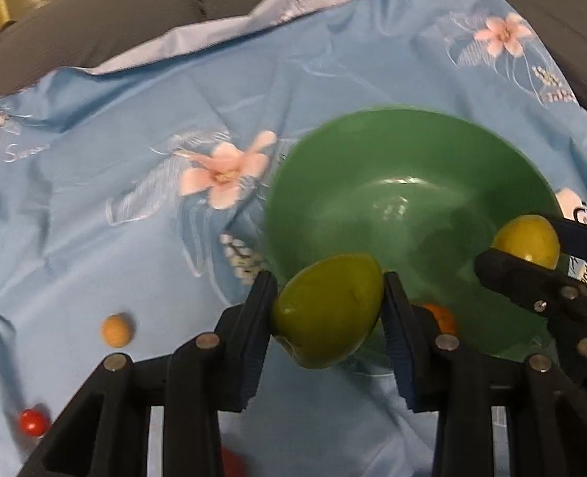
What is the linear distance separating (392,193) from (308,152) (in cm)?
9.2

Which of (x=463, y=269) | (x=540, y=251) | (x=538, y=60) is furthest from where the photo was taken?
(x=538, y=60)

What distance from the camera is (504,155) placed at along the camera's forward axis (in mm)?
207

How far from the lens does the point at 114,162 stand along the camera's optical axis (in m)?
0.335

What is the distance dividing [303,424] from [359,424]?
3.8 cm

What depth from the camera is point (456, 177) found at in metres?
0.254

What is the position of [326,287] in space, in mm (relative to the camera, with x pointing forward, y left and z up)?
(98, -10, -15)

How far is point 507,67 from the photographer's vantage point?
40.1 cm

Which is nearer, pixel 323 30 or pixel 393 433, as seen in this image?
pixel 393 433

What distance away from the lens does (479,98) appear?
38.4 centimetres

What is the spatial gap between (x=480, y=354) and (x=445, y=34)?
0.606 metres

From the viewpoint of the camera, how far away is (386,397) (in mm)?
183

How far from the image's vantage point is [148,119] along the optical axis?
0.377m

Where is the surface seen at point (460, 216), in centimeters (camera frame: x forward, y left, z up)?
(25.4, -14.7, 1.7)

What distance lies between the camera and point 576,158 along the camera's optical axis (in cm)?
27.9

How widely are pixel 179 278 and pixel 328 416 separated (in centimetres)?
15.9

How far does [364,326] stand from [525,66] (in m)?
0.560

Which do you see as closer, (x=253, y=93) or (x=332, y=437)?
(x=332, y=437)

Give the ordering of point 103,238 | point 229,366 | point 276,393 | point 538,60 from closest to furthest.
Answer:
point 229,366 → point 276,393 → point 103,238 → point 538,60

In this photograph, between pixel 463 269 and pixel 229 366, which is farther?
pixel 463 269

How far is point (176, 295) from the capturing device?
24.8cm

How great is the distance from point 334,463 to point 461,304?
0.147m

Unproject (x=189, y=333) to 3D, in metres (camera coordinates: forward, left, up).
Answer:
(0.230, 0.081, -0.074)
